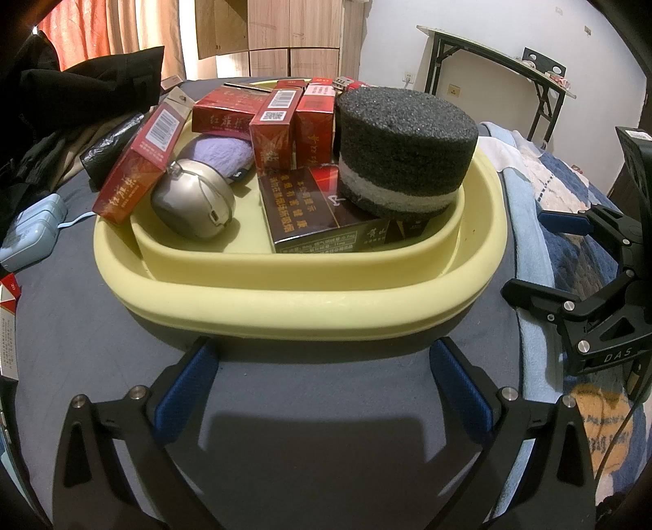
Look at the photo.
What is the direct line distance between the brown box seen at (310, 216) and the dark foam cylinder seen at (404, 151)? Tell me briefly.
53 mm

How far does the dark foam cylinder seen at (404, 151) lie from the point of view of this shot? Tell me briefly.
Looks like 84 mm.

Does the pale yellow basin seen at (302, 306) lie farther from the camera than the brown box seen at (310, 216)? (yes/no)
No.

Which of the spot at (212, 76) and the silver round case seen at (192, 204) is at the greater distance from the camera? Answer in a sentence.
The spot at (212, 76) is further away.

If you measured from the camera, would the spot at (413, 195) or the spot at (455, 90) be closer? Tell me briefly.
Closer: the spot at (413, 195)

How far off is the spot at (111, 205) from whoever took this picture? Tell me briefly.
Roughly 95 mm.

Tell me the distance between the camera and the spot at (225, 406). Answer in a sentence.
I'd estimate 101 mm.

